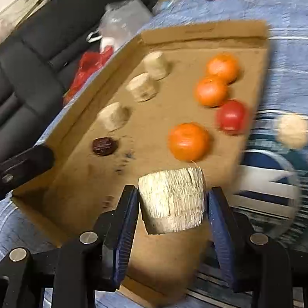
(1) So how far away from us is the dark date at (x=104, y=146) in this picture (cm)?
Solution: 24.4
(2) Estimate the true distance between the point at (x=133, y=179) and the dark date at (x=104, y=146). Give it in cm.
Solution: 5.0
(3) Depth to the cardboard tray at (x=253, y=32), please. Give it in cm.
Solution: 24.8
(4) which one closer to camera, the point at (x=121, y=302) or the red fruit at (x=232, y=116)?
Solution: point at (x=121, y=302)
